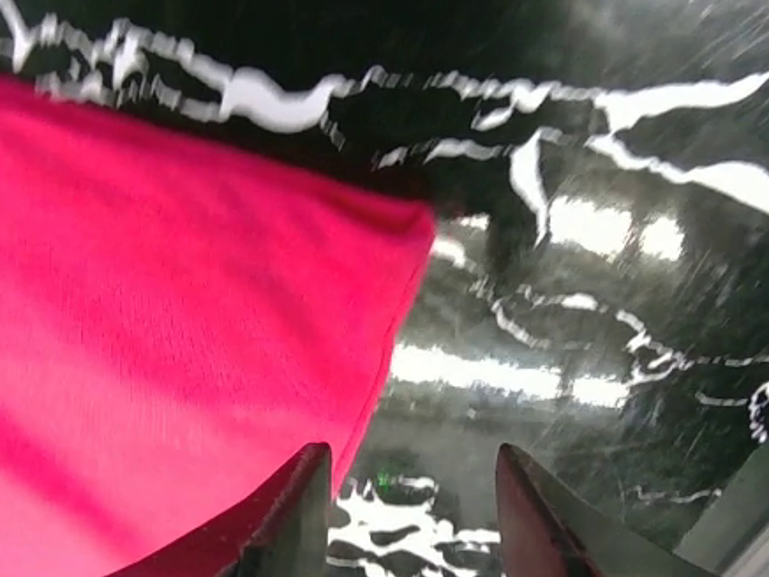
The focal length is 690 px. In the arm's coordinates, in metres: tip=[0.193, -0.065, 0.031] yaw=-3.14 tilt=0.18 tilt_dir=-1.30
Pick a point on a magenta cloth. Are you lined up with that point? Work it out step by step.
Magenta cloth: pixel (113, 313)
Spot straight below the gripper: (417, 381)
Gap right in the picture ≈ -0.067 m
Gap up in the picture ≈ 0.022 m
Picture right, in the arm's axes = (cos(yaw), sin(yaw)) = (cos(-3.14), sin(-3.14)) = (-1.000, -0.002)
Picture up, in the arm's axes = (-sin(yaw), cos(yaw)) = (0.002, -1.000)
Move = gap right · picture right + gap up · picture up = -0.067 · (-1.000, -0.002) + 0.022 · (0.002, -1.000) = (0.067, -0.022) m
Goal = tip + move = (0.193, -0.065) + (0.067, -0.022) = (0.260, -0.087) m
Distance to move = √(0.067² + (-0.022)²) = 0.071 m
Lined up (within 0.02 m)? 0.071 ≥ 0.02, so no
